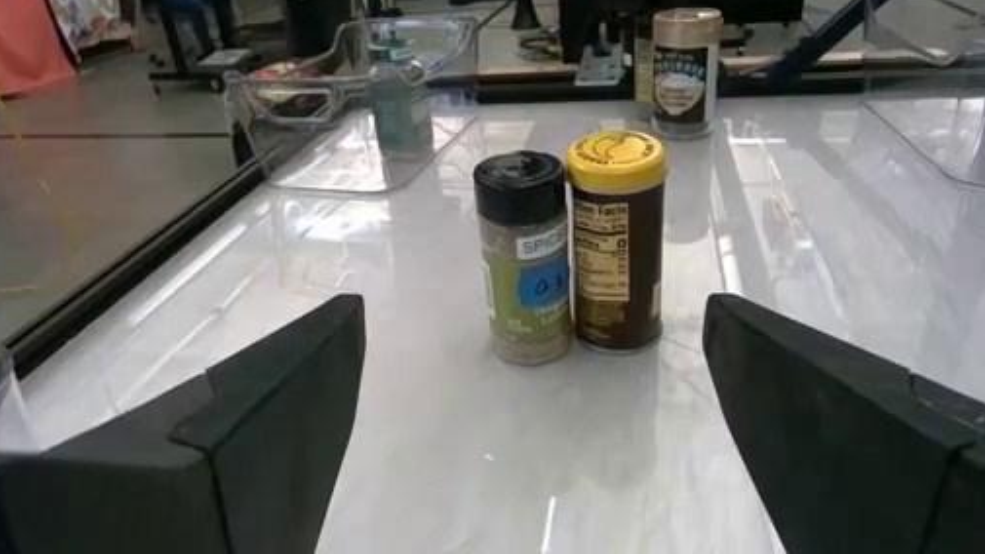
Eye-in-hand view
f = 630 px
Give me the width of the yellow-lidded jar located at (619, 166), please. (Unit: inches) 1.7 inches.
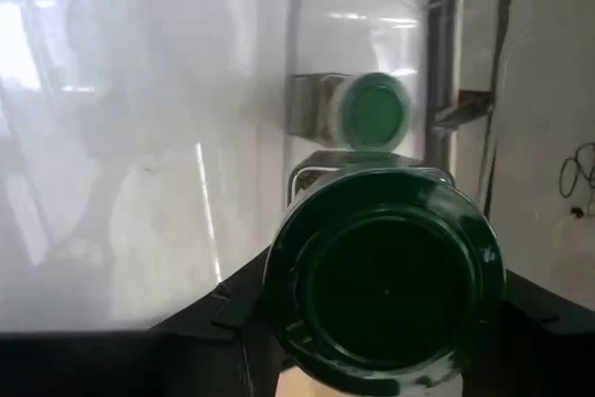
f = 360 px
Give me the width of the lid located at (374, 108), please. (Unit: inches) 1.6 inches.
